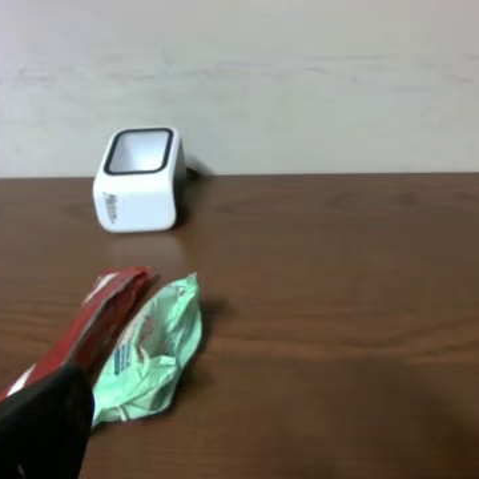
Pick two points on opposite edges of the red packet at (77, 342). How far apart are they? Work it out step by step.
Physical span ≈ 3.4 cm
Edge pixels: (64, 331), (100, 361)
Span in the image = √((100 - 64)² + (361 - 331)²) = 47 px
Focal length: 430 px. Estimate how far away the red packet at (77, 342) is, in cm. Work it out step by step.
Distance = focal length × physical span / span in the image = 430 × 3.4 / 47 = 31.1 cm
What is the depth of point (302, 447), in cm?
25.9
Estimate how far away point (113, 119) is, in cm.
59.0
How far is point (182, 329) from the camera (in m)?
0.31
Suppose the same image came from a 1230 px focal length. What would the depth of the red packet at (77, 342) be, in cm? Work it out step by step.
Distance = focal length × physical span / span in the image = 1230 × 3.4 / 47 = 89.0 cm
